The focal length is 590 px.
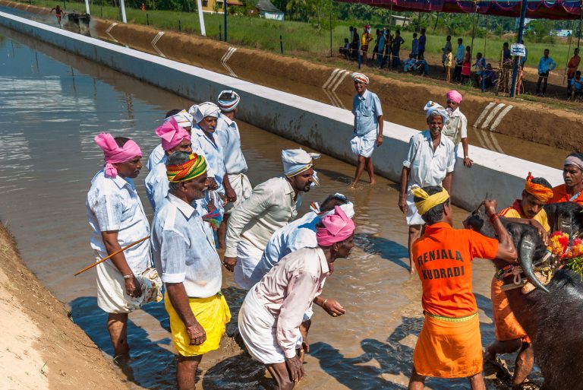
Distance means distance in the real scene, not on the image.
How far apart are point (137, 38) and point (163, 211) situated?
120 feet

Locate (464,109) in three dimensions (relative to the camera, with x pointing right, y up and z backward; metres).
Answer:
(4.69, 2.33, -16.08)

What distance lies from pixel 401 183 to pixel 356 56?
22080mm

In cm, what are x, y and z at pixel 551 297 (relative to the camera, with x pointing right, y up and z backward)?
(183, -72, -416)

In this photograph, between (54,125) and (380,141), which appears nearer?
(380,141)

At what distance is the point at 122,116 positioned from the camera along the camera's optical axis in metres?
14.2

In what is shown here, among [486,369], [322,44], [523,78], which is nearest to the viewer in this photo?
[486,369]

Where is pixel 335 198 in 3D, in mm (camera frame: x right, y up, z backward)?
(312, -21, -4156)

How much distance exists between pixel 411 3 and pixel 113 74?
496 inches

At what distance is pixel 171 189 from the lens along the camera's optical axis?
3598 mm

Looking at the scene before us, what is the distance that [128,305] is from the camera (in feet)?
14.5

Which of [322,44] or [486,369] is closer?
[486,369]

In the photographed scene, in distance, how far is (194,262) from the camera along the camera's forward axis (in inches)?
142

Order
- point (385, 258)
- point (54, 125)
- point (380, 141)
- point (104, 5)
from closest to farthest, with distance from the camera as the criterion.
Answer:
point (385, 258), point (380, 141), point (54, 125), point (104, 5)

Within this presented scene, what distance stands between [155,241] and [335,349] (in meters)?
2.14

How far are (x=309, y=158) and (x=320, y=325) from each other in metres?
1.72

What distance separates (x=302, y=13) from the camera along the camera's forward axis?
66.8 metres

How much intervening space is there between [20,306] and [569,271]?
3.96 meters

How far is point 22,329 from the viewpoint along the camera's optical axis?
3.90 meters

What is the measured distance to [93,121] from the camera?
13.6m

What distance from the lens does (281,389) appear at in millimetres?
3598

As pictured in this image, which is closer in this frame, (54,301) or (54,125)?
(54,301)

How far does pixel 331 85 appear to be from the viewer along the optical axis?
2131 cm
